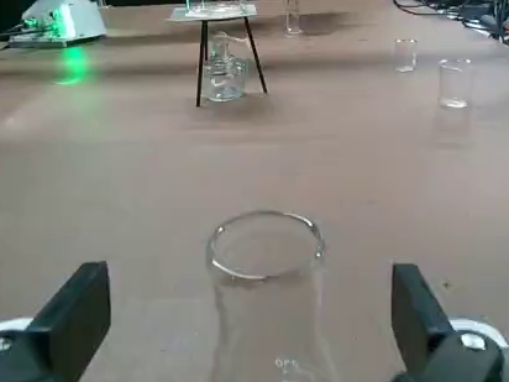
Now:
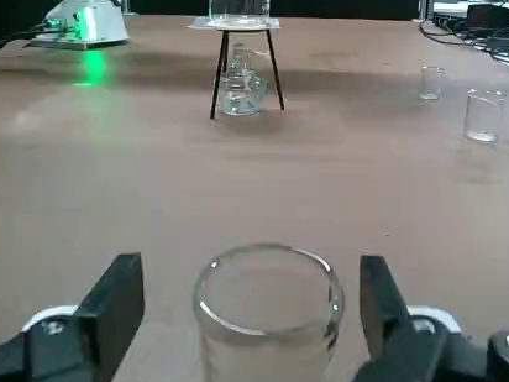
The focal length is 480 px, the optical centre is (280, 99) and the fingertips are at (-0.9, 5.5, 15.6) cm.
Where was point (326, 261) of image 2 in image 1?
[310, 220]
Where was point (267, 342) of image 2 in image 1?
[266, 284]
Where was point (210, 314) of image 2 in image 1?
[222, 268]
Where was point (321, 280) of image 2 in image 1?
[309, 238]
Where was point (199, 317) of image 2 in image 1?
[212, 272]
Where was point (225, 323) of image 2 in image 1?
[234, 273]
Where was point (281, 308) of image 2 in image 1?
[276, 268]
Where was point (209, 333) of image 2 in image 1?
[221, 282]
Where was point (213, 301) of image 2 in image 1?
[222, 257]
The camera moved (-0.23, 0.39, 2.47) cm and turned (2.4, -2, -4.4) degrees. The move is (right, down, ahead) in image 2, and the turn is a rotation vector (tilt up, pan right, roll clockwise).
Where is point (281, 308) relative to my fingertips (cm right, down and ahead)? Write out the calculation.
Match in image 1: (276, 268)
Lens distortion: small
Corrected for the turn = (276, 268) rotated by (-2.4, 2, 4.4) degrees = (279, 291)
Parallax in y = 291 − 308 = -17 px
Pixels from centre = 291 − 99 = 192 px
Depth = (focal length × move down − pixels from centre × move ahead) / parallax = (480 × 0.39 − 192 × 2.47) / (-17) = (187.2 − 474.24) / (-17) = -287.04 / (-17) = 16.9 cm
Right of the camera = (x − centre x) × depth / focal length = (281 − 280) × 16.9 / 480 = 0.0 cm
Down from the camera = (y − centre y) × depth / focal length = (308 − 99) × 16.9 / 480 = 7.4 cm
Offset = (right, down, depth) − fingertips = (0.0, 7.4, 16.9) − (-0.9, 5.5, 15.6) = (0.9, 1.9, 1.3) cm
Is that point where the fingertips would close? no
